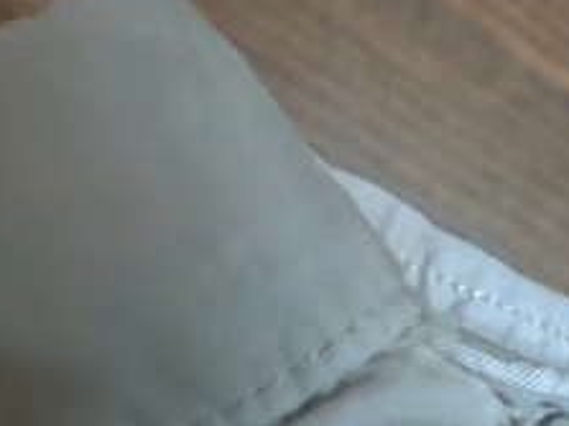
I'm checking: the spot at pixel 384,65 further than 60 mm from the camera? yes
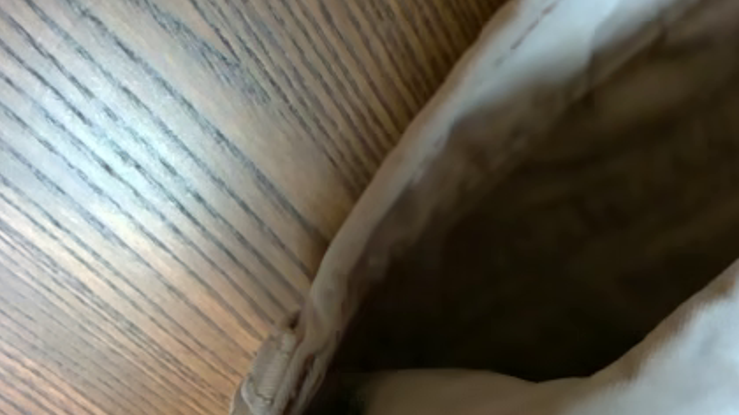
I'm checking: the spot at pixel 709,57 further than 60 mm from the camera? yes
